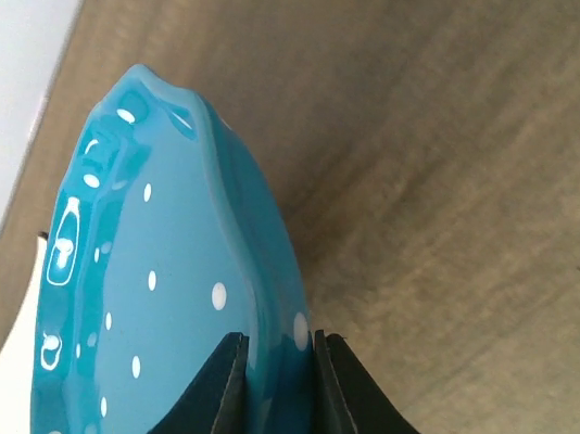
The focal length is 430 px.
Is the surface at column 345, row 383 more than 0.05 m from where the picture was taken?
yes
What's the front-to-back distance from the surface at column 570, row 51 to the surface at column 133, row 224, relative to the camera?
approximately 0.032 m
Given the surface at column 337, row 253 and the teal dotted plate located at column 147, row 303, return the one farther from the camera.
the surface at column 337, row 253
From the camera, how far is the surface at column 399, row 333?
approximately 0.184 m
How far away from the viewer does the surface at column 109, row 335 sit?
approximately 0.188 m
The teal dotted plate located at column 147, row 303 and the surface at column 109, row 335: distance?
approximately 0.040 m
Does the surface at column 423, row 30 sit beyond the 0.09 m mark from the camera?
yes
